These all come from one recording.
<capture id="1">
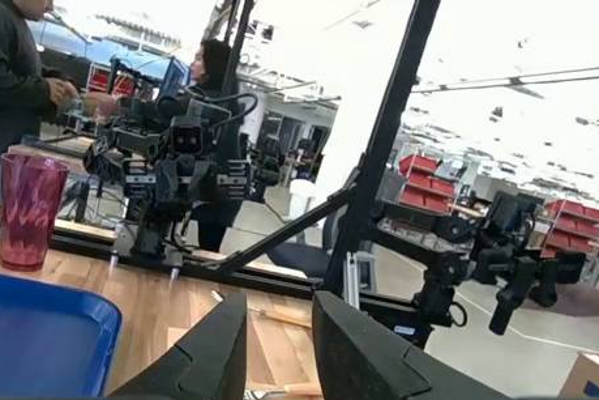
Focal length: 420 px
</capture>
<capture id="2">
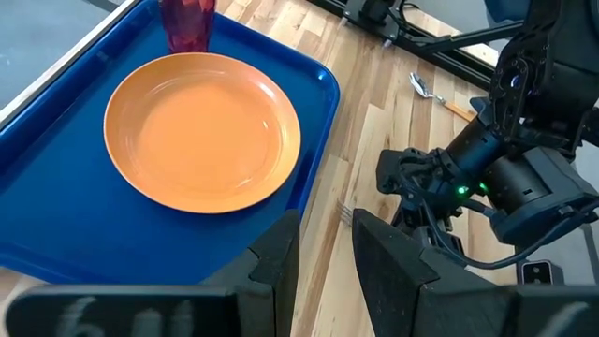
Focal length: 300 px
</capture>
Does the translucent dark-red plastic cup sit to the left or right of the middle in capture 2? left
